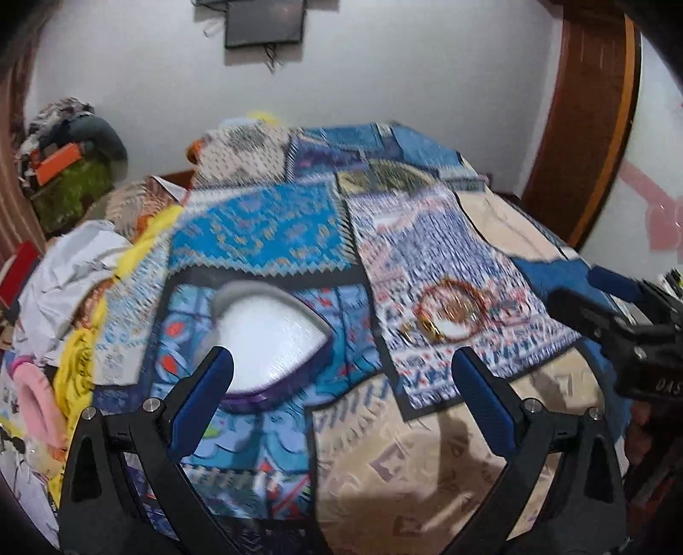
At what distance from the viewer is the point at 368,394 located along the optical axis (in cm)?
14.3

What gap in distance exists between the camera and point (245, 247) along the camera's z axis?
0.923 feet

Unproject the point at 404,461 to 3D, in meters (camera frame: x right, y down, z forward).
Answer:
(0.032, 0.096, 0.108)

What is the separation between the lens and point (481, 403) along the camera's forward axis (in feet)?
0.256

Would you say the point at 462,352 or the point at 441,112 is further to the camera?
the point at 441,112

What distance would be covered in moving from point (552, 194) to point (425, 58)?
131.0 centimetres

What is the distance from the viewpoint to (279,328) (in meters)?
0.186

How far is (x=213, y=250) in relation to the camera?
25.9 cm

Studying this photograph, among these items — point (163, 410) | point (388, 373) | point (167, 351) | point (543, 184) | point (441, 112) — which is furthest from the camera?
point (543, 184)

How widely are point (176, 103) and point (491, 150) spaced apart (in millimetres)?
2110

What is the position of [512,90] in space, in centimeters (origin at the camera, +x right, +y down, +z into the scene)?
(122.2, -132.5, 122.6)

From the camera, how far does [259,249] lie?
286mm

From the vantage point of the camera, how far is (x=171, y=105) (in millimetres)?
980

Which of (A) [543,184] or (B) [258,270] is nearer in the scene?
(B) [258,270]

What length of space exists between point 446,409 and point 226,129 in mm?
703

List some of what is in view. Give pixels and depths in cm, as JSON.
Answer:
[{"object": "heart-shaped box", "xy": [273, 337], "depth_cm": 18.0}]

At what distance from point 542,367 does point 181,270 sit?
0.329 metres

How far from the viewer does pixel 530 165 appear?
1.631 metres
